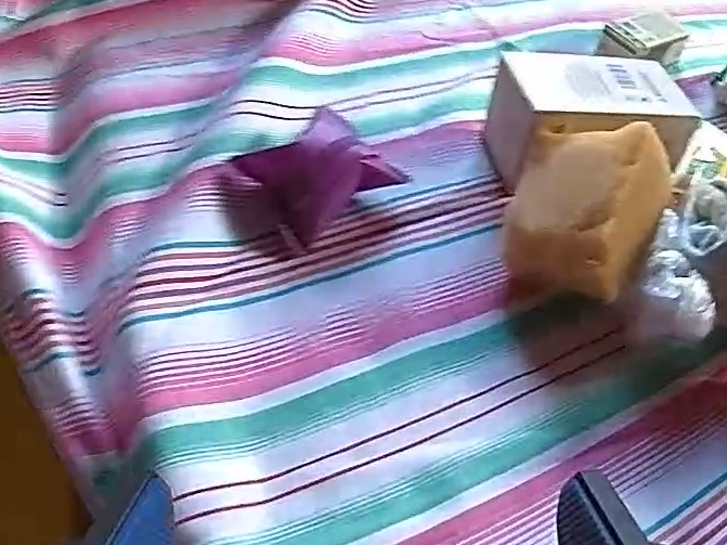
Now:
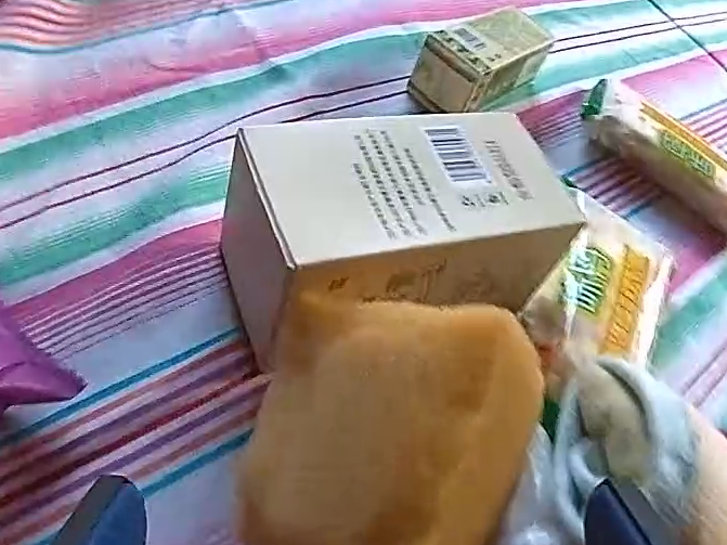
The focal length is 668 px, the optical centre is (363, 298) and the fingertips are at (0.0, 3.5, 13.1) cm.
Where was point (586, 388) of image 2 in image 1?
[700, 194]
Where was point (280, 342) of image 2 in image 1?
[526, 160]
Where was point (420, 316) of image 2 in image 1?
[603, 135]
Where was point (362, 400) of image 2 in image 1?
[573, 166]
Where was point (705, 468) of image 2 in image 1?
out of view
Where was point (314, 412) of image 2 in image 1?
[548, 175]
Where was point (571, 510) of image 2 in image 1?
[692, 248]
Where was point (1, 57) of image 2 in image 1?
[326, 19]
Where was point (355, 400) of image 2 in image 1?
[570, 167]
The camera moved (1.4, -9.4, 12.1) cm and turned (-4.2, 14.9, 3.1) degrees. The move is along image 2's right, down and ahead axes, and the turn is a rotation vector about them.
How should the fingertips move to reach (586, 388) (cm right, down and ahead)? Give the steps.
In image 1: (700, 194)
Lens distortion: too large to triangulate
Estimated depth ≈ 15.6 cm
Right of the camera ≈ 5.5 cm
Down from the camera ≈ 2.2 cm
From the fingertips = (right, down, depth) − fingertips = (5.5, 2.2, 15.6) − (0.0, 3.5, 13.1) = (5.5, -1.3, 2.5) cm
Between the fingers? no
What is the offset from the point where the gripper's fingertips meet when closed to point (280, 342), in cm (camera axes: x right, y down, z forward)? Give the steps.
In image 1: (526, 160)
Lens distortion: small
With the camera's turn undone = (526, 160) rotated by (4.2, -14.9, -3.1) degrees = (342, 108)
Shift in y = 108 − 342 = -234 px
Pixels from centre = 108 − 298 = -190 px
Depth = (focal length × move down − pixels from centre × move ahead) ÷ shift = (668 × (-9.4) − (-190) × 12.1) ÷ (-234) = (-6279.2 − (-2299)) ÷ (-234) = -3980.2 ÷ (-234) = 17.0 cm
Right of the camera = (x − centre x) × depth ÷ focal length = (280 − 363) × 17.0 ÷ 668 = -2.1 cm
Down from the camera = (y − centre y) × depth ÷ focal length = (342 − 298) × 17.0 ÷ 668 = 1.1 cm
From the fingertips = (right, down, depth) − fingertips = (-2.1, 1.1, 17.0) − (0.0, 3.5, 13.1) = (-2.1, -2.4, 3.9) cm
Between the fingers? no
